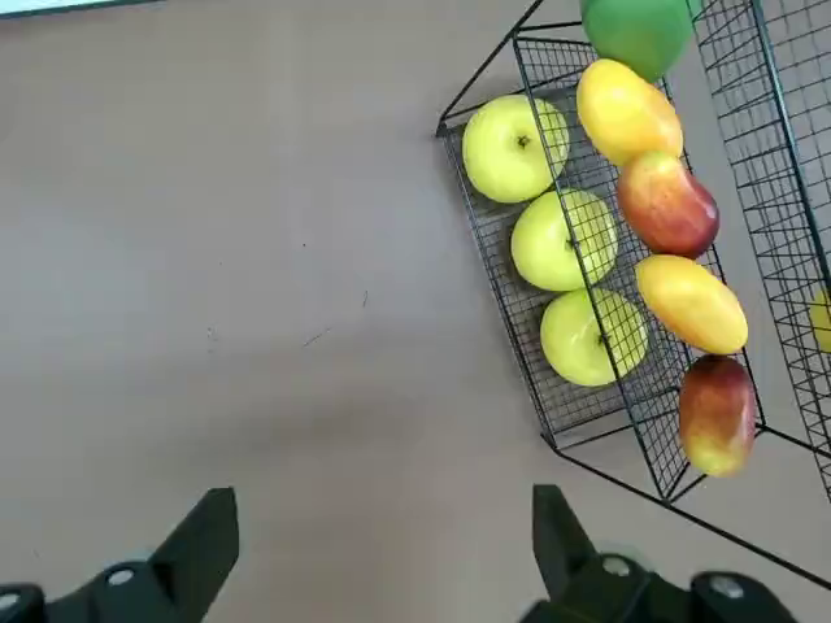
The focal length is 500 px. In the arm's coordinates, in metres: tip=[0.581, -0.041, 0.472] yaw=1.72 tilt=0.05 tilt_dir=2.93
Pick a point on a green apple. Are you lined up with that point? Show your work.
Green apple: pixel (503, 149)
Where the gripper would land: (404, 333)
Error right in the picture ~ 0.101 m
Error up in the picture ~ 0.194 m
Picture right, in the arm's axes = (cos(yaw), sin(yaw)) = (cos(1.72), sin(1.72)) = (-0.149, 0.989)
Picture up, in the arm's axes = (-sin(yaw), cos(yaw)) = (-0.989, -0.149)
Move = error right * picture right + error up * picture up = 0.101 * (-0.149, 0.989) + 0.194 * (-0.989, -0.149) = (-0.207, 0.071) m
New position = tip + move = (0.581, -0.041) + (-0.207, 0.071) = (0.374, 0.030) m
Length of the move = sqrt((-0.207)**2 + 0.071**2) = 0.219 m
Lined up (within 0.02 m)? 0.219 >= 0.02, so no
